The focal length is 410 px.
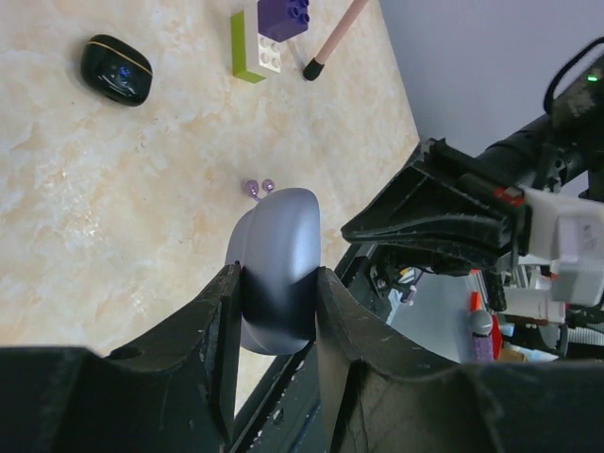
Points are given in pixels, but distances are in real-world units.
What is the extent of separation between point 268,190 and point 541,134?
0.846ft

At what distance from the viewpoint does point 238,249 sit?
158 mm

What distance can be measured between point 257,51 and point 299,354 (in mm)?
343

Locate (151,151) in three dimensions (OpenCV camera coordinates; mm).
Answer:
(-128, -64, 339)

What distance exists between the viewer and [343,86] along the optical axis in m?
0.60

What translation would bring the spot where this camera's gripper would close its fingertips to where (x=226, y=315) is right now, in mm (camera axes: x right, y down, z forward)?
(-10, 3, -47)

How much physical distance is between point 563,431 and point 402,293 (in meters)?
0.70

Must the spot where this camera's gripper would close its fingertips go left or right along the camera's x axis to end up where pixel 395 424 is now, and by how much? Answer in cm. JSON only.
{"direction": "right", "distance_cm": 2.1}

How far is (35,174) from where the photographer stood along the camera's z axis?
0.27 meters

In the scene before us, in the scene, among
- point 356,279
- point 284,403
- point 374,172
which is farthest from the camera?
point 374,172

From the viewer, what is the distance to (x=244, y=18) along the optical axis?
409mm

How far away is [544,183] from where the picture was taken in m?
0.31

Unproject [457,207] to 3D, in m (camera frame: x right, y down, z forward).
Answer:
(0.114, -0.014, 0.308)

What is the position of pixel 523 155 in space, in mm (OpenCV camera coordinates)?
(167, -54, 317)

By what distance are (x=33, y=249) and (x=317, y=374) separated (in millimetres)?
357

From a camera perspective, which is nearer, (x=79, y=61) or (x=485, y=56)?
(x=79, y=61)

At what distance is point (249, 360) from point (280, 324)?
0.31m

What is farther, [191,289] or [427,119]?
[427,119]

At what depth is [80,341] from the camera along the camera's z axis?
0.930 ft

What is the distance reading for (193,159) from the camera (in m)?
0.37

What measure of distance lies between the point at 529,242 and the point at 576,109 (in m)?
0.10

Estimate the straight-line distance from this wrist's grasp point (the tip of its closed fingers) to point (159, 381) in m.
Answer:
0.10

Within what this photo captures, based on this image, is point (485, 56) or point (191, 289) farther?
point (485, 56)

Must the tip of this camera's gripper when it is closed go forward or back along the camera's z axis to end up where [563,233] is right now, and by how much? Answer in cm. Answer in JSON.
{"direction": "forward", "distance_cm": 10.1}

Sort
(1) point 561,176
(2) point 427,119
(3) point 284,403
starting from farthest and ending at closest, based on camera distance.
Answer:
(2) point 427,119
(3) point 284,403
(1) point 561,176

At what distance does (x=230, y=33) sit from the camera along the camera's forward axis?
42.1 cm

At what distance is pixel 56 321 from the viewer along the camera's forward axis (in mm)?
271
